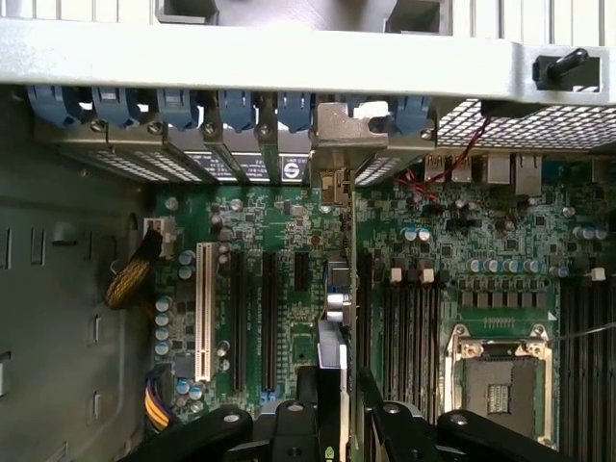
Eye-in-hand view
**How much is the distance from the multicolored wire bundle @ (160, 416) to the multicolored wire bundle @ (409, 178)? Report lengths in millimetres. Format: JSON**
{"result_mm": 202}

